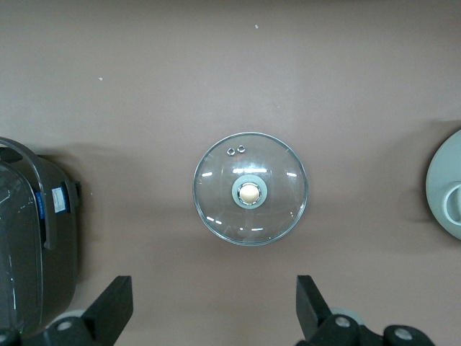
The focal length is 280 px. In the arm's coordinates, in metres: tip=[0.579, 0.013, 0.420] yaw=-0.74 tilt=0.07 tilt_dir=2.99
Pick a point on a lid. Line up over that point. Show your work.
Lid: at (250, 188)
Going straight down, the gripper lands at: (239, 180)
Error right in the picture ≈ 0.022 m
Error up in the picture ≈ -0.014 m
Picture right, in the arm's axes = (cos(yaw), sin(yaw)) = (cos(-0.74), sin(-0.74)) = (0.738, -0.674)
Picture up, in the arm's axes = (-sin(yaw), cos(yaw)) = (0.674, 0.738)
Move = error right × picture right + error up × picture up = 0.022 × (0.738, -0.674) + (-0.014) × (0.674, 0.738) = (0.007, -0.025) m
Target = tip + move = (0.579, 0.013) + (0.007, -0.025) = (0.586, -0.012) m
Length of the move = √(0.007² + (-0.025)²) = 0.026 m
Lined up before moving (within 0.02 m)? 0.026 ≥ 0.02, so no
